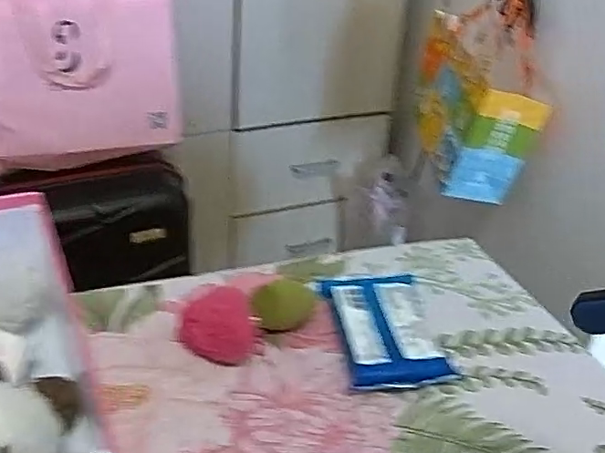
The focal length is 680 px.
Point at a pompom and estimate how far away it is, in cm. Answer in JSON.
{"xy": [217, 326], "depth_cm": 48.7}
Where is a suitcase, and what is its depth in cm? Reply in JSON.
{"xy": [121, 215], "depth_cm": 95.7}
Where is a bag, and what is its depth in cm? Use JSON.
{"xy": [70, 76], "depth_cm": 91.2}
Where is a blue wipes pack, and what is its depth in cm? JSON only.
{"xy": [390, 351], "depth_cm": 49.5}
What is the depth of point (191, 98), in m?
1.137
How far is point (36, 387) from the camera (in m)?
0.438
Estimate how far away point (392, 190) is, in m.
1.319
